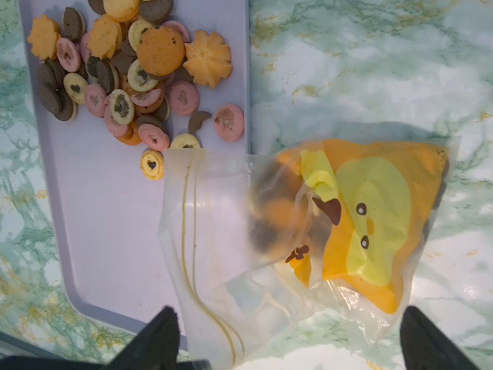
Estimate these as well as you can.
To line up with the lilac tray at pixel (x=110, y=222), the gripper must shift left.
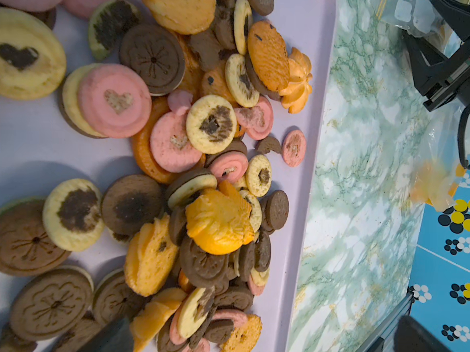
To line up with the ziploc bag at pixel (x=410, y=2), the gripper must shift right.
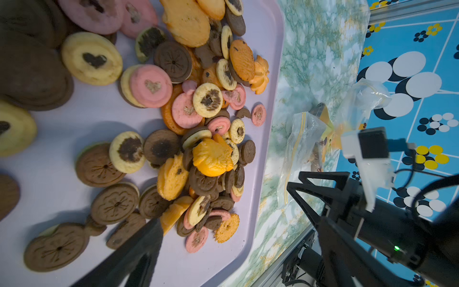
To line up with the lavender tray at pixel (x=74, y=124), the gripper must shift left.
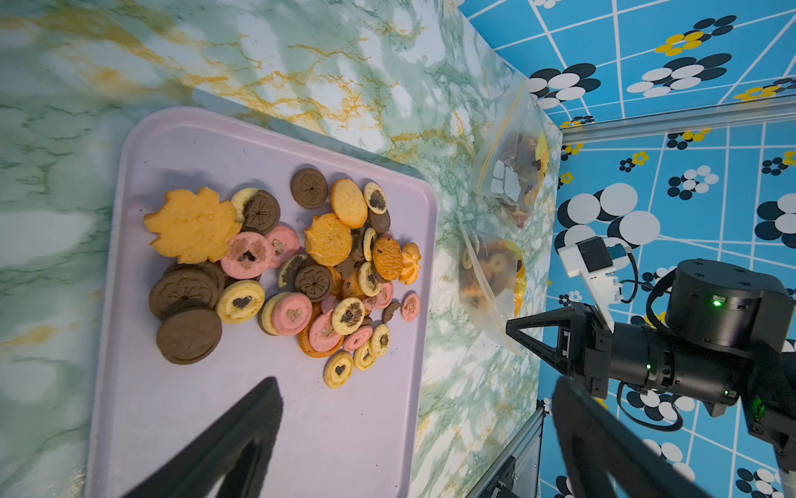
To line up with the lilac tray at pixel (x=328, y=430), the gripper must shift left.
